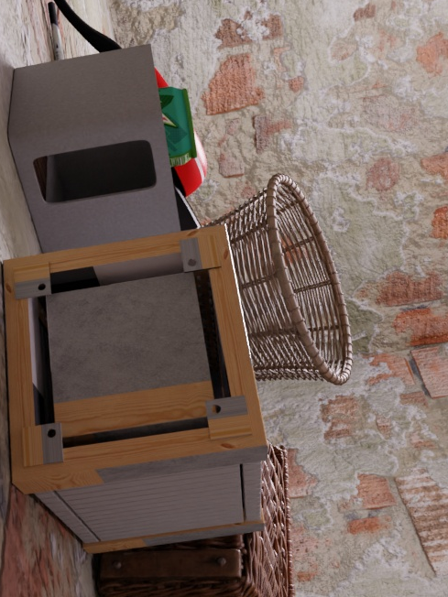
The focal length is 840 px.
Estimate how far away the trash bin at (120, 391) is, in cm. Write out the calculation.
Edge pixels: (136, 239), (136, 547)
True span ≈ 22.0 cm
Apparent span = 547 - 239 = 308 px
Depth = focal length · true span / apparent span = 840 · 22.0 / 308 = 60.0 cm
